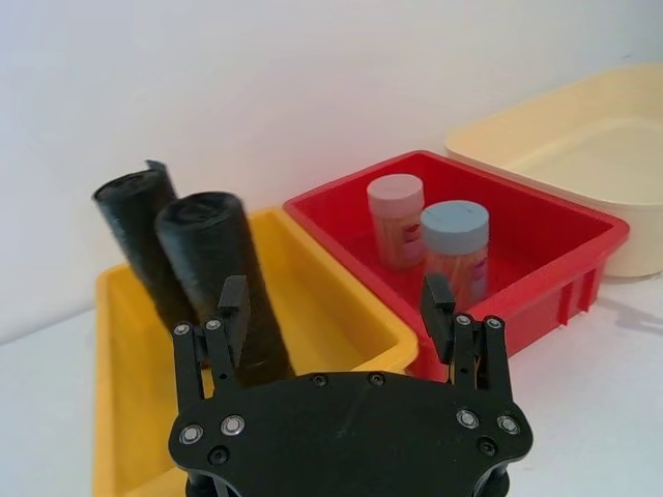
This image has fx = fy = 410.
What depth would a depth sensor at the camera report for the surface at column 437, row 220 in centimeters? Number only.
31.9
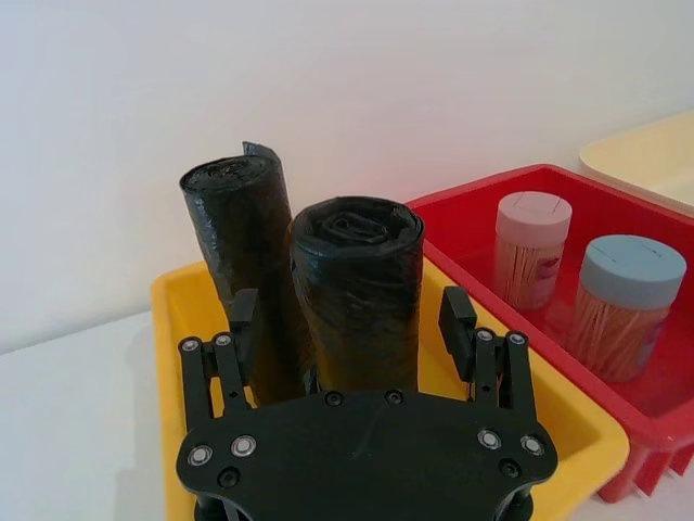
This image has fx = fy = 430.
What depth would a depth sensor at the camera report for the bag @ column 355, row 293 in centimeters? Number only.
14.5
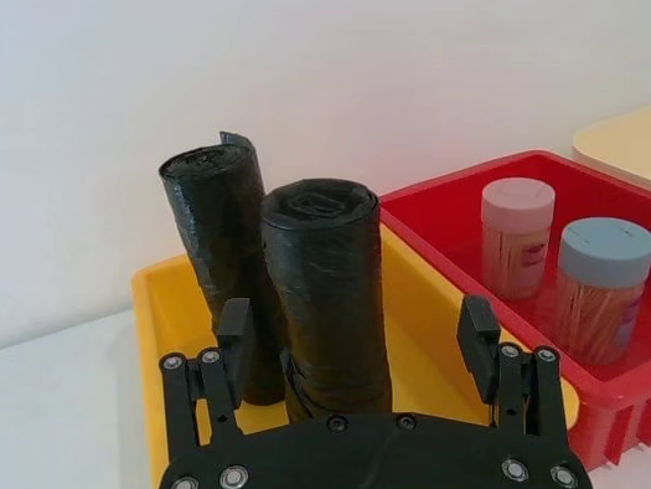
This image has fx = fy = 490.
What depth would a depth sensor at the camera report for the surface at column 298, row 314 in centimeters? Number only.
20.7
